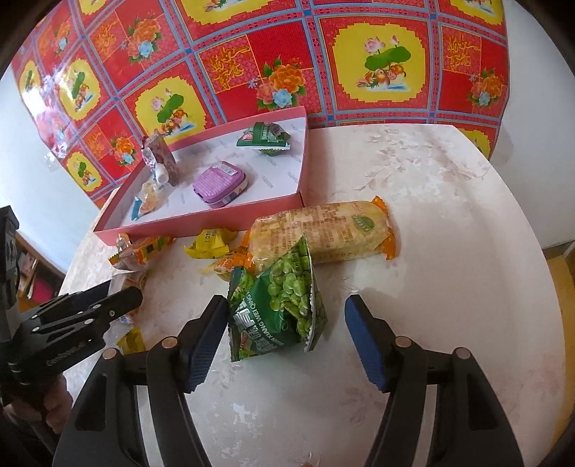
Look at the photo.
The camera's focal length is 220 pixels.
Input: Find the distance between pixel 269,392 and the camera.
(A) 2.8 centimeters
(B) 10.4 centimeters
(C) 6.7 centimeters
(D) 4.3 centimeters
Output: B
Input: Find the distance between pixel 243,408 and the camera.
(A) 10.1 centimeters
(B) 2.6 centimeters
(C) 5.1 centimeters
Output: A
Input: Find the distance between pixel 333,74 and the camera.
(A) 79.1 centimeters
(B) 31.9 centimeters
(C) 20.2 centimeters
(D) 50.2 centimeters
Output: C
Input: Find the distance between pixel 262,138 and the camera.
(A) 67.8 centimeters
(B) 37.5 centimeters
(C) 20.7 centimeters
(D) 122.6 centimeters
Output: C
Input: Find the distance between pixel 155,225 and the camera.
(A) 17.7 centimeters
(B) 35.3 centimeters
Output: A
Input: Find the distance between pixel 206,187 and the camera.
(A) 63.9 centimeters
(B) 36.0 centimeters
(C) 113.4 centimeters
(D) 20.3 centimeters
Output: D
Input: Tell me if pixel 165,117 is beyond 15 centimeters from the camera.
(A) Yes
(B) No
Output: A
